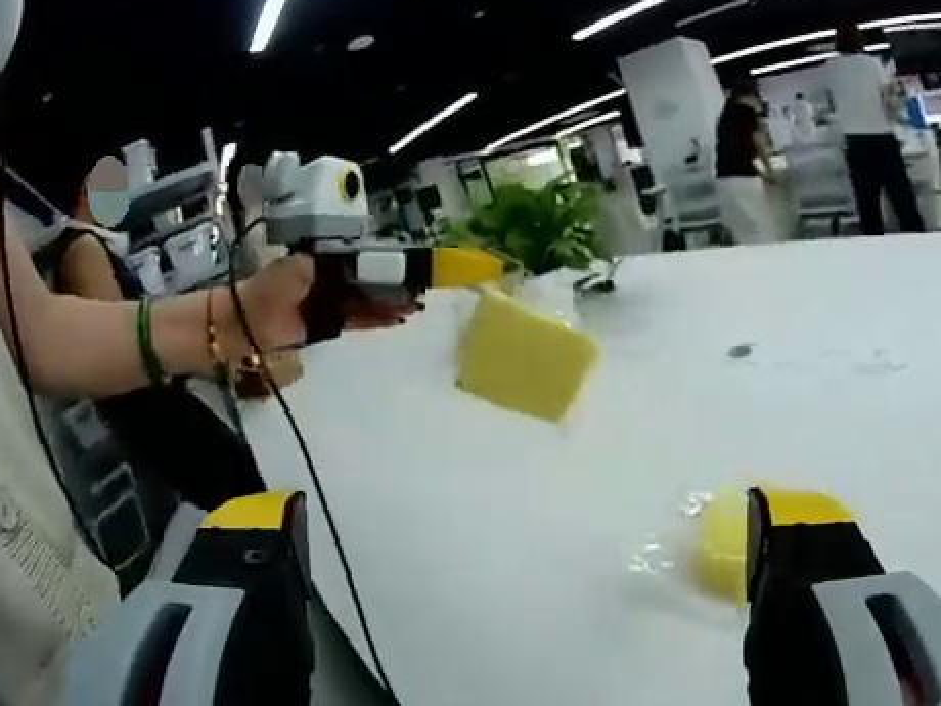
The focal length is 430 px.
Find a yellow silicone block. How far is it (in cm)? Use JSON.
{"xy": [524, 359], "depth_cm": 28.9}
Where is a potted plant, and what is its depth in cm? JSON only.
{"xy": [534, 224], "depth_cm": 84.4}
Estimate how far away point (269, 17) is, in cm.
180.3
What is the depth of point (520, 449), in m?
0.540
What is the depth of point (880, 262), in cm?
65.5
